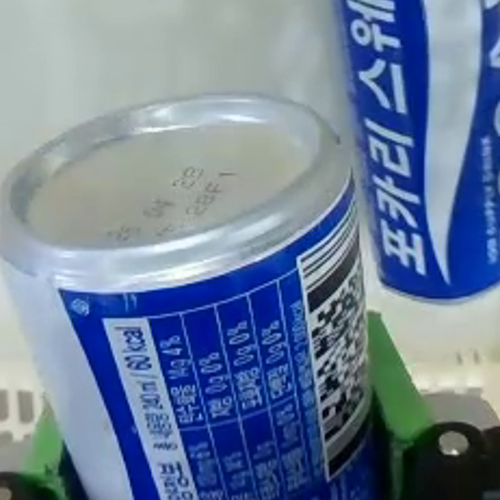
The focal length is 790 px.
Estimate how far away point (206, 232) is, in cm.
9.2
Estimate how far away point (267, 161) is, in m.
0.106
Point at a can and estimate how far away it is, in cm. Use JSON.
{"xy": [176, 237], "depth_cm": 9.2}
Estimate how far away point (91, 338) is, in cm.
9.5
